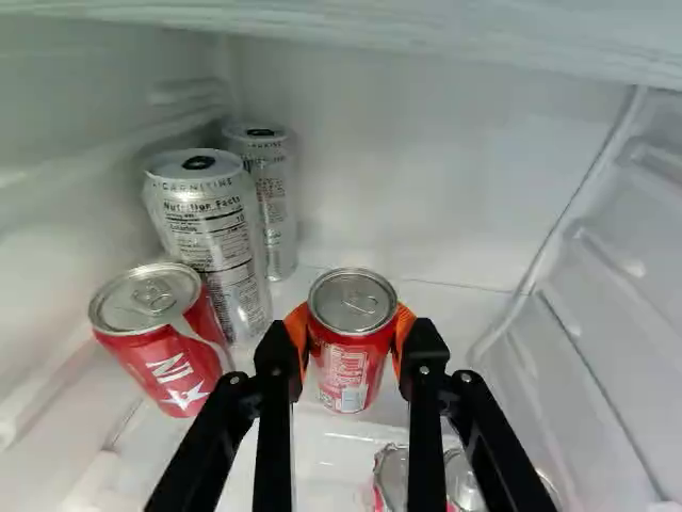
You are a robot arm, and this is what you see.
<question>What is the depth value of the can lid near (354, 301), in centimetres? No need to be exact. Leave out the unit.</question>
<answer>15</answer>
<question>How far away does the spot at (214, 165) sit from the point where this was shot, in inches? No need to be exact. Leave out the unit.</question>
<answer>6</answer>
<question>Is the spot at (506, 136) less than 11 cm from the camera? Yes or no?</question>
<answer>No.</answer>
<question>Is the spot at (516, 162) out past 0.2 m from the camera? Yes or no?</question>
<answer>Yes.</answer>
